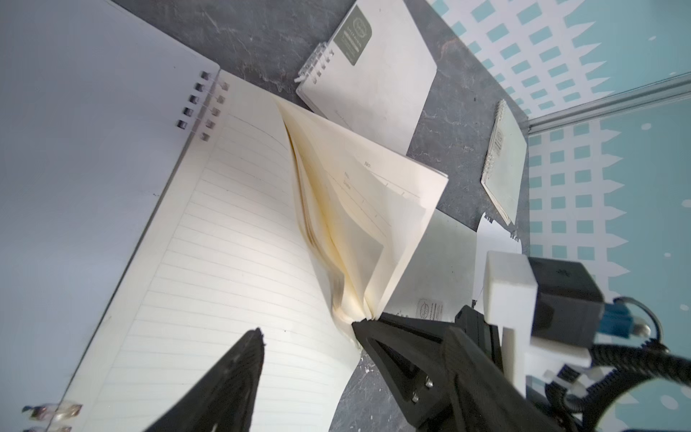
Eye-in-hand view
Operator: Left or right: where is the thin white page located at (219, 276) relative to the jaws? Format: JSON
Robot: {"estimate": "left"}
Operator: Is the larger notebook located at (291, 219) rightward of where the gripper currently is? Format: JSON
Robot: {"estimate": false}
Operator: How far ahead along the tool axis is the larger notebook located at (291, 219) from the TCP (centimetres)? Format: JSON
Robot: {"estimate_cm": 13.0}
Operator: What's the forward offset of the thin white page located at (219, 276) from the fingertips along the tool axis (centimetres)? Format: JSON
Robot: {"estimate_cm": 7.9}
